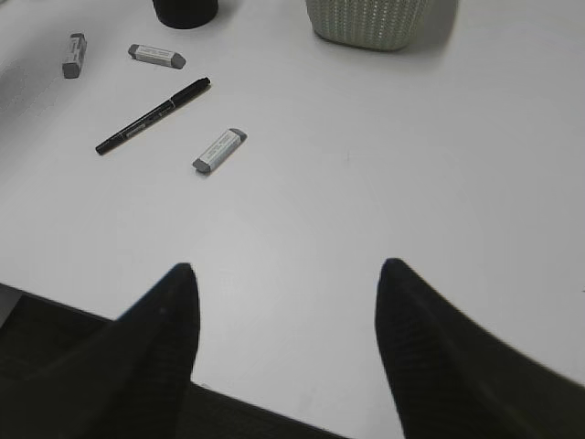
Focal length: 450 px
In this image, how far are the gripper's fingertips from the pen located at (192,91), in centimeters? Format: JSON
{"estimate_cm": 40.1}
